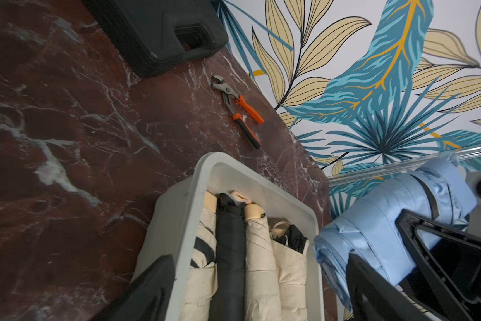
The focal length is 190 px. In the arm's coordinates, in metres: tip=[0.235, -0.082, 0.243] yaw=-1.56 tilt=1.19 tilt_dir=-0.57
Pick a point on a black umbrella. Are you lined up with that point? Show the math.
Black umbrella: pixel (226, 313)
Going straight down, the gripper lands at: (98, 253)
Offset right in the picture ~ 0.121 m
Offset up in the picture ~ -0.065 m
Picture right, in the arm's axes = (cos(yaw), sin(yaw)) = (cos(-1.56), sin(-1.56)) = (0.011, -1.000)
Picture up, in the arm's axes = (-sin(yaw), cos(yaw)) = (1.000, 0.011)
Move = offset right * picture right + offset up * picture up = 0.121 * (0.011, -1.000) + (-0.065) * (1.000, 0.011) = (-0.064, -0.122) m
New position = tip + move = (0.235, -0.082) + (-0.064, -0.122) = (0.171, -0.204) m
Distance to move = sqrt((-0.064)**2 + (-0.122)**2) = 0.138 m
Lined up (within 0.02 m)? 0.138 >= 0.02, so no
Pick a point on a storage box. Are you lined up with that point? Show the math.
Storage box: pixel (220, 174)
Going straight down, the gripper lands at: (98, 253)
Offset right in the picture ~ 0.073 m
Offset up in the picture ~ 0.086 m
Picture right, in the arm's axes = (cos(yaw), sin(yaw)) = (cos(-1.56), sin(-1.56)) = (0.011, -1.000)
Picture up, in the arm's axes = (-sin(yaw), cos(yaw)) = (1.000, 0.011)
Move = offset right * picture right + offset up * picture up = 0.073 * (0.011, -1.000) + 0.086 * (1.000, 0.011) = (0.087, -0.072) m
New position = tip + move = (0.235, -0.082) + (0.087, -0.072) = (0.322, -0.154) m
Distance to move = sqrt(0.087**2 + (-0.072)**2) = 0.113 m
Lined up (within 0.02 m)? 0.113 >= 0.02, so no
